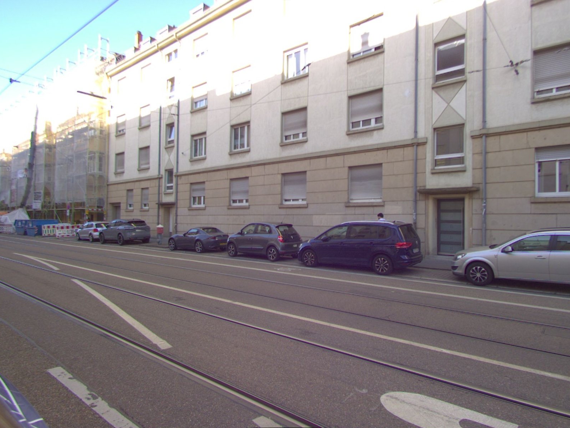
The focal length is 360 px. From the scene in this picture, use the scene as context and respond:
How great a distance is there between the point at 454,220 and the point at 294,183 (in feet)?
26.5

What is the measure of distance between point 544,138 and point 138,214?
2680cm

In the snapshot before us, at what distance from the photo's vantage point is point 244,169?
20867mm

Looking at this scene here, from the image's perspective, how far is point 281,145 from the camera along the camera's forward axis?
18953 millimetres

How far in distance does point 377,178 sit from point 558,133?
646cm

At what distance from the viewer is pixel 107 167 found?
3271cm

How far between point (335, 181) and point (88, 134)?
24.9 m

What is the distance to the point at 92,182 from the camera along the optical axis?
3203 cm

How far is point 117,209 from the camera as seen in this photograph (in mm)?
32646

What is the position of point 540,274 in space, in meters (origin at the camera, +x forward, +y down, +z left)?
(8.46, 1.42, -6.13)

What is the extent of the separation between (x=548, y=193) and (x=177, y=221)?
69.4 ft

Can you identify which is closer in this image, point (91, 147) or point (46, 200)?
point (91, 147)

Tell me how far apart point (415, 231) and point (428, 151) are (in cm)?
430

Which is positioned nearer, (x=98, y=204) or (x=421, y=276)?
(x=421, y=276)

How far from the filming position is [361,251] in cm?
1136

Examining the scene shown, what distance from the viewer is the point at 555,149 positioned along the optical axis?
11.6 m

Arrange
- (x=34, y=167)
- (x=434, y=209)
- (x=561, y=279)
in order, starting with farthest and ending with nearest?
(x=34, y=167), (x=434, y=209), (x=561, y=279)

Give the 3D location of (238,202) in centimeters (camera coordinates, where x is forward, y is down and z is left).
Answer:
(2151, -66, 280)

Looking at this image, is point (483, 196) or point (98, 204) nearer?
point (483, 196)

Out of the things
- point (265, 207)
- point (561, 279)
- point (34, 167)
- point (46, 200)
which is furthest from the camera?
point (34, 167)

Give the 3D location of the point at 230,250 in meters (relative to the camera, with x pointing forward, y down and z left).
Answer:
(15.88, 1.57, 2.44)

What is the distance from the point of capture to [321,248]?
40.6ft

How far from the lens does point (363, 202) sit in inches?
620
